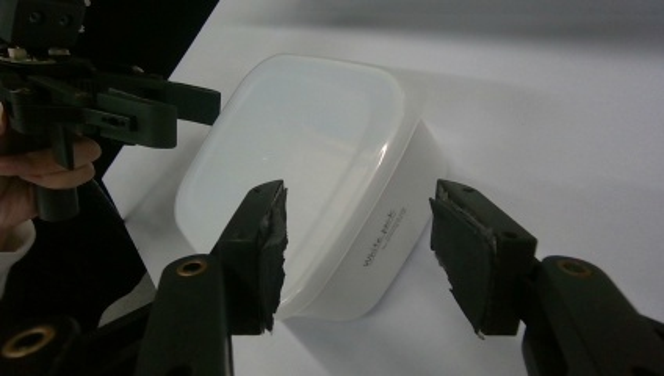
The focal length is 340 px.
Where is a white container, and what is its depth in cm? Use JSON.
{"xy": [318, 127], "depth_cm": 14.7}
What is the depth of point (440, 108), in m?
0.195
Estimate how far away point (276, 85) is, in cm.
17.9
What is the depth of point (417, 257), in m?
0.169
